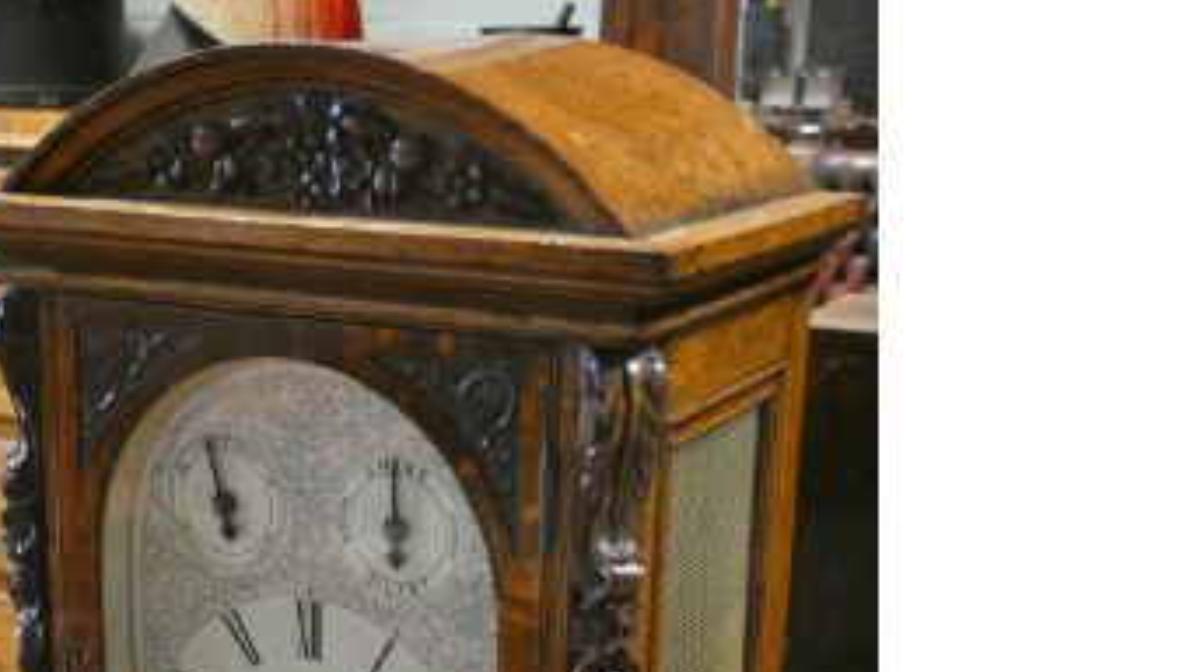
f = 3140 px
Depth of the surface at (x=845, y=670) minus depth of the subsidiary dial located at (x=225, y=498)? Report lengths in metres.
Depth difference is 0.46 metres.
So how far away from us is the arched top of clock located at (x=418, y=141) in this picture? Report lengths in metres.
1.14 metres from the camera.
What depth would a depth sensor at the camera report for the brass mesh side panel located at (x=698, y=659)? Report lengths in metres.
Close to 1.26 metres.
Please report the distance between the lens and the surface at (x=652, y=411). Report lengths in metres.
The depth is 1.14 metres.
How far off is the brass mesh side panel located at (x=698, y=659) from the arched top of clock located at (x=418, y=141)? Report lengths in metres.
The distance is about 0.25 metres.
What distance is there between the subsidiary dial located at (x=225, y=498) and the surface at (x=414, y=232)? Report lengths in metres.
~0.16 metres
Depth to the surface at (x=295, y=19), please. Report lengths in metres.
Approximately 1.41 metres.
